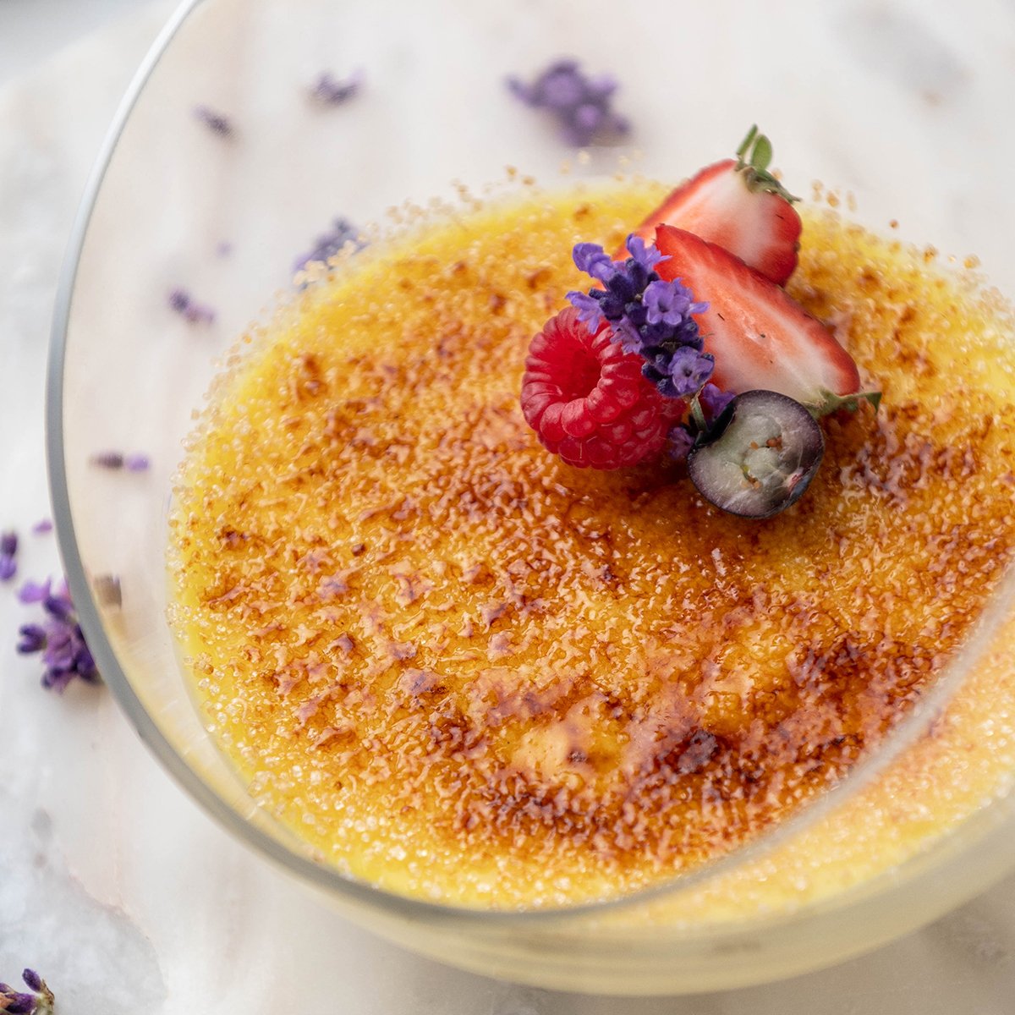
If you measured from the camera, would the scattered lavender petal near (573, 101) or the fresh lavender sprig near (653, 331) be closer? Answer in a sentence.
Out of the scattered lavender petal near (573, 101) and the fresh lavender sprig near (653, 331), closest to the camera is the fresh lavender sprig.
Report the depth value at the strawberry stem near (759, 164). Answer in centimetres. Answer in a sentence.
The estimated depth of the strawberry stem near (759, 164) from the camera is 23.2 centimetres.
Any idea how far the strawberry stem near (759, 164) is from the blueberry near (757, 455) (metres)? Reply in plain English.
Straight-line distance, the strawberry stem near (759, 164) to the blueberry near (757, 455): 0.046 metres.
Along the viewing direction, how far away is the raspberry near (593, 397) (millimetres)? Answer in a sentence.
The raspberry near (593, 397) appears at a camera distance of 205 millimetres.
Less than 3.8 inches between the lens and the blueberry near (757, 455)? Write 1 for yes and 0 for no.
0
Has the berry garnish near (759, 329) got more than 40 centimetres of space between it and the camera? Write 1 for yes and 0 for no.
0
